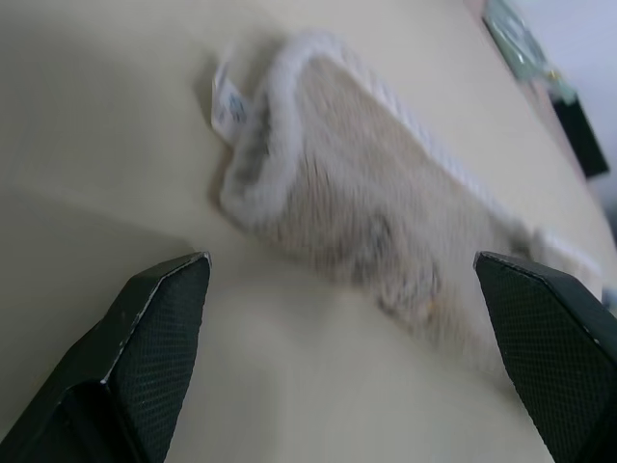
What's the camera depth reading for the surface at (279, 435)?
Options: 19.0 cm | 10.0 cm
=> 10.0 cm
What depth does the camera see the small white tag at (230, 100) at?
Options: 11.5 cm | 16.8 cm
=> 11.5 cm
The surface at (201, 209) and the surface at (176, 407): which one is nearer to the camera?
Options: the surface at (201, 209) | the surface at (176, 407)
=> the surface at (176, 407)
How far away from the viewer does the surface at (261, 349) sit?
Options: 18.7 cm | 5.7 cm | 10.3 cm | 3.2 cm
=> 10.3 cm
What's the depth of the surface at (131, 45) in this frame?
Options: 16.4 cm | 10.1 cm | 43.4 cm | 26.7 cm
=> 10.1 cm
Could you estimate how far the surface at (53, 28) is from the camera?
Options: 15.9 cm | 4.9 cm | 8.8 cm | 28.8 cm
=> 8.8 cm
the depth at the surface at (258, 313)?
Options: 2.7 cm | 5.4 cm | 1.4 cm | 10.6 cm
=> 10.6 cm
